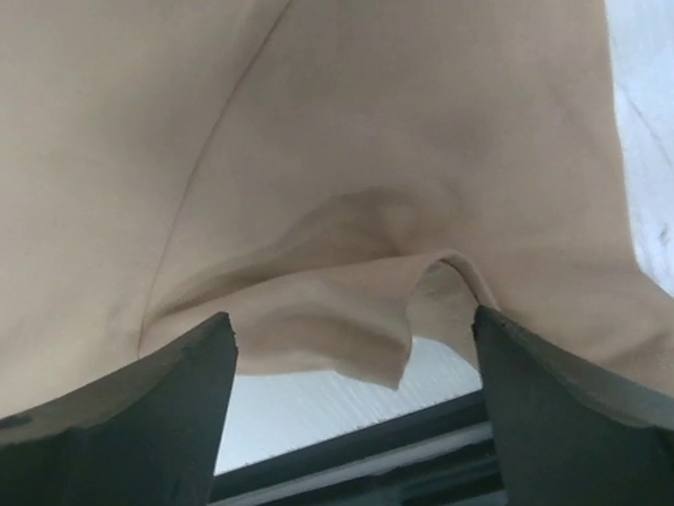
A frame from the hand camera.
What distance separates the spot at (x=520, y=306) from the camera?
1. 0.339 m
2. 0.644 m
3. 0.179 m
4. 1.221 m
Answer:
3
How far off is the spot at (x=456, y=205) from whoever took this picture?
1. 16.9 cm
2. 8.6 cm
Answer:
1
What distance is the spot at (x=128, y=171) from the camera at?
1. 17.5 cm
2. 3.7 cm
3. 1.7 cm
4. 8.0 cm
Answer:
1
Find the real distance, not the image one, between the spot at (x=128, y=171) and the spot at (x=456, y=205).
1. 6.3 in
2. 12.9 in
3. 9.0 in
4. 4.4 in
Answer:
4
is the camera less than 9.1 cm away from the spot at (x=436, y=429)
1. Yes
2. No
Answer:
2
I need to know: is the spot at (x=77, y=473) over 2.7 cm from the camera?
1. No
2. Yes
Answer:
2
